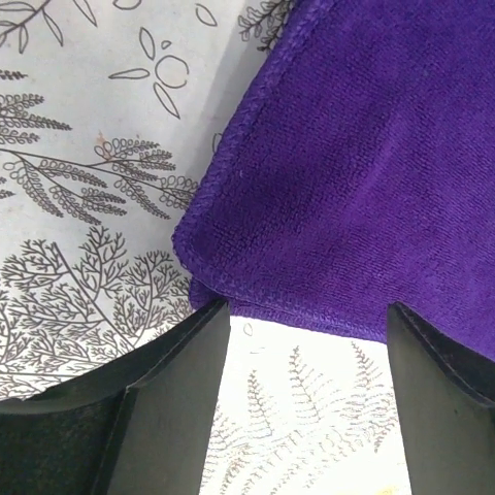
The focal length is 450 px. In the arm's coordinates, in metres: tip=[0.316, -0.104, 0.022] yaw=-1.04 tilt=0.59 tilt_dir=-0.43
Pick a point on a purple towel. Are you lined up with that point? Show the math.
Purple towel: pixel (441, 175)
Spot straight below the gripper: (289, 289)
Offset right in the picture ≈ 0.067 m
Offset up in the picture ≈ 0.030 m
Picture right, in the arm's axes = (cos(yaw), sin(yaw)) = (cos(-1.04), sin(-1.04)) = (0.506, -0.862)
Picture up, in the arm's axes = (-sin(yaw), cos(yaw)) = (0.862, 0.506)
Move = offset right × picture right + offset up × picture up = 0.067 × (0.506, -0.862) + 0.030 × (0.862, 0.506) = (0.060, -0.043) m
Goal = tip + move = (0.316, -0.104) + (0.060, -0.043) = (0.376, -0.147) m
Distance to move = √(0.060² + (-0.043)²) = 0.074 m
Lined up (within 0.02 m)? 0.074 ≥ 0.02, so no
